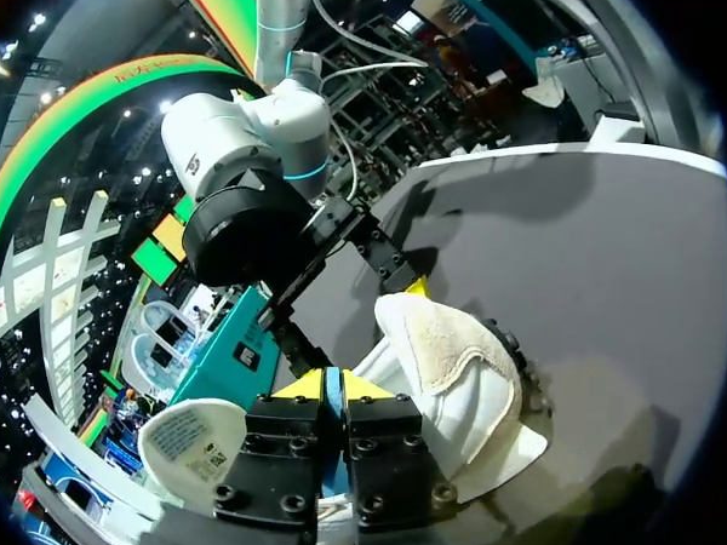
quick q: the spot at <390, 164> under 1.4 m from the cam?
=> no
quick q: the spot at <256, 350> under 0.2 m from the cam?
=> no
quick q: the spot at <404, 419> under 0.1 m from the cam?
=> yes
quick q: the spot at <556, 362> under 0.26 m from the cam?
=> yes
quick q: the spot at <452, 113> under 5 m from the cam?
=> yes
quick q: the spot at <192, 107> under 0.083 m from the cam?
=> no
